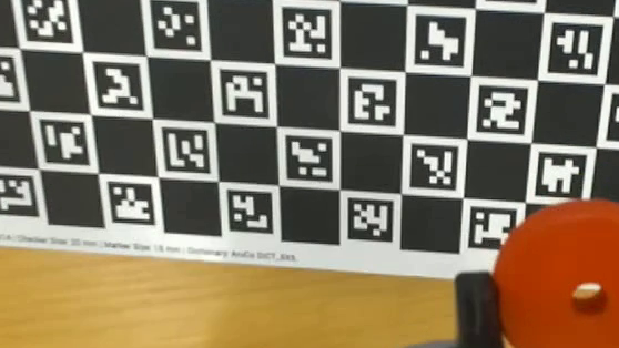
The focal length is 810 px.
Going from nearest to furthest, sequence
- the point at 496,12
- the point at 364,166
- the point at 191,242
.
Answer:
the point at 496,12, the point at 364,166, the point at 191,242

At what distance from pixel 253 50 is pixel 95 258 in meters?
0.100

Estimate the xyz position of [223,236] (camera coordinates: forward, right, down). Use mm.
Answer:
(280, -28, 21)

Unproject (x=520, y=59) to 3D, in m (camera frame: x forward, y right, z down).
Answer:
(0.237, 0.063, -0.034)

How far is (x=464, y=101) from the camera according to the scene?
0.246 meters

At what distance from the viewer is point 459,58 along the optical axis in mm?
241

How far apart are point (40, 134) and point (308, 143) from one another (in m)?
0.088

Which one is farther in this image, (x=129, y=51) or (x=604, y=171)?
(x=129, y=51)

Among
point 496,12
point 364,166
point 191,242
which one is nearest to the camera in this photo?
point 496,12

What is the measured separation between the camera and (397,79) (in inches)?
9.75

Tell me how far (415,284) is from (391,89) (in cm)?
7.1

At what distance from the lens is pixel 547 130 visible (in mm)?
243

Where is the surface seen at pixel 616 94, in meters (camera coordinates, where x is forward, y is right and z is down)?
(0.235, 0.092, -0.024)

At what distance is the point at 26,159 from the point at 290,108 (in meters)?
0.091

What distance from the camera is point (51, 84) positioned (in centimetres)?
27.3

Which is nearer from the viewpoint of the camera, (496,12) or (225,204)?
(496,12)

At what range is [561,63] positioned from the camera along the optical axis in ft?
0.771

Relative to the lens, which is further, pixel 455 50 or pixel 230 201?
pixel 230 201

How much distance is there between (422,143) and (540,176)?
0.127ft

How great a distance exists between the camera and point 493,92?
24.3cm

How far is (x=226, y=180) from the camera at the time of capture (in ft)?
0.893

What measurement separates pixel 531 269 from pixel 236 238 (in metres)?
0.142

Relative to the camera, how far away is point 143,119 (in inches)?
10.66
